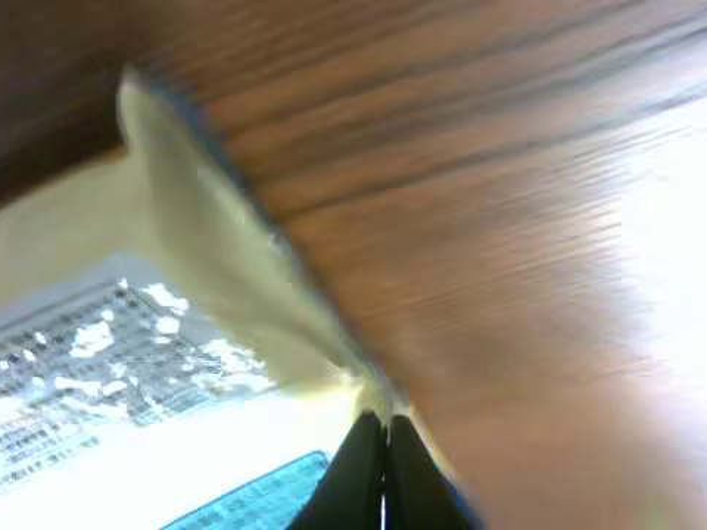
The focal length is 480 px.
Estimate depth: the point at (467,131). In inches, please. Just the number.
3.6
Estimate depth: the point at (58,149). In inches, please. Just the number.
3.9
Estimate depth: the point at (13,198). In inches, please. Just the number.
4.2
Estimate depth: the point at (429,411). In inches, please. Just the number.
5.5
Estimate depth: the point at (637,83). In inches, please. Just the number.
3.3
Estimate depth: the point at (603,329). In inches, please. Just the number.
4.7
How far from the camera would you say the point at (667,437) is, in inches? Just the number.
5.7
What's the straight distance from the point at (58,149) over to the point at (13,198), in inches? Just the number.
0.7
